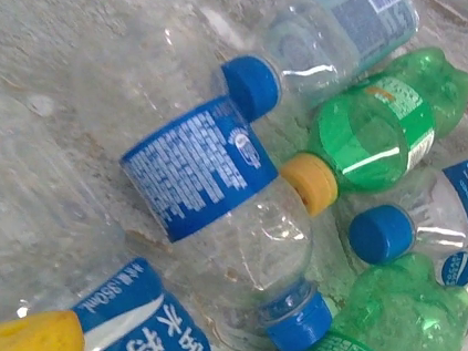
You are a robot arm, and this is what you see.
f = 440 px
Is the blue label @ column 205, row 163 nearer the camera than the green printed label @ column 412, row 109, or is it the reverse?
The blue label
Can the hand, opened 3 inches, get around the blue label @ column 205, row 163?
Yes
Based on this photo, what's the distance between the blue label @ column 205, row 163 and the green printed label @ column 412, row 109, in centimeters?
12.6 centimeters
